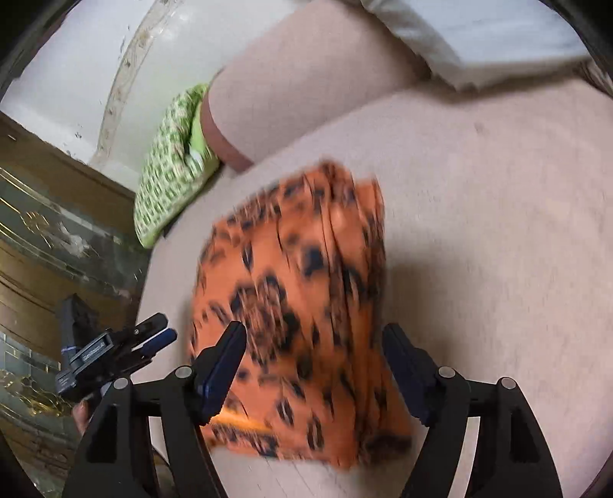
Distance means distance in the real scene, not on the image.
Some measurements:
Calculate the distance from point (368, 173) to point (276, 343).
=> I get 20.4 centimeters.
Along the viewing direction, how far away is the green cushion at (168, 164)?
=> Maybe 49.7 centimeters.
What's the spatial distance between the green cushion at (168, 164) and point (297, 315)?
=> About 56.5 centimeters apart.
